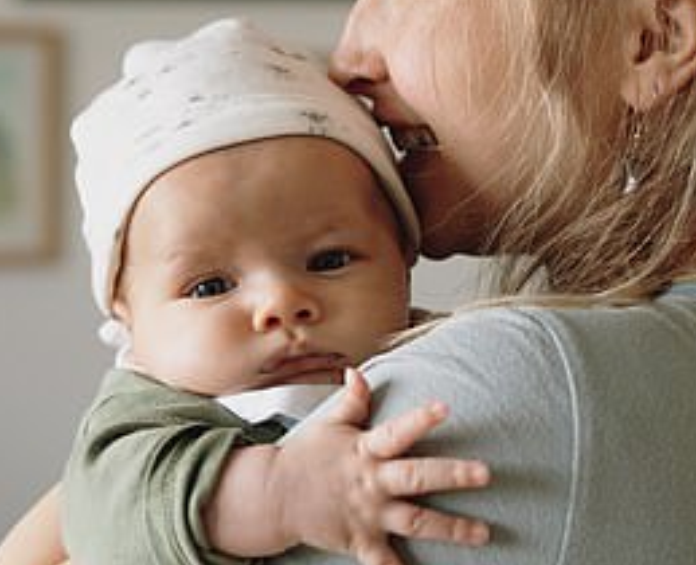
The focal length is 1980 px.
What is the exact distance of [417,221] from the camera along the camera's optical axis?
1.15m

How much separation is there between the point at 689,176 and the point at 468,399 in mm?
225

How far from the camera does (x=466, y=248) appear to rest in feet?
3.71

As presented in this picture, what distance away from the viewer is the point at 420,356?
2.87ft

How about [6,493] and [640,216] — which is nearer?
[640,216]

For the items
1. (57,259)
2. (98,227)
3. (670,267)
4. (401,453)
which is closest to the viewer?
(401,453)

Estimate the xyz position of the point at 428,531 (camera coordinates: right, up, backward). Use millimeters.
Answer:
(33, -102, -818)

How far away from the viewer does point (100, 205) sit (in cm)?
120

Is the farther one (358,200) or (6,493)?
(6,493)

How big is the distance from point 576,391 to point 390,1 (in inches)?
12.4

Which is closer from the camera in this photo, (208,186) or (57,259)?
(208,186)

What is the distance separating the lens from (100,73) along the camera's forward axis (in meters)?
3.83

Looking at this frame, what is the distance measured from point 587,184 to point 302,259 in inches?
8.0

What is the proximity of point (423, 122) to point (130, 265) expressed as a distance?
8.1 inches

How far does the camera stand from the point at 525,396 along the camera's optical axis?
2.73 ft

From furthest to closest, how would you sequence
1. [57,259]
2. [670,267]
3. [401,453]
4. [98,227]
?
[57,259] > [98,227] > [670,267] > [401,453]

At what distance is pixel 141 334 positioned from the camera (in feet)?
3.79

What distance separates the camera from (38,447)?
3.87m

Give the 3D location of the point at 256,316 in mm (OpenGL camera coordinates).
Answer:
(-51, -19, -1116)

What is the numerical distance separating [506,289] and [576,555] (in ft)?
1.13

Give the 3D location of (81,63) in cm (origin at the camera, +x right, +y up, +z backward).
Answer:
(-51, 42, -383)

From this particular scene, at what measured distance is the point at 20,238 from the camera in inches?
151

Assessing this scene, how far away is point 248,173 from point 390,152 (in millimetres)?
85
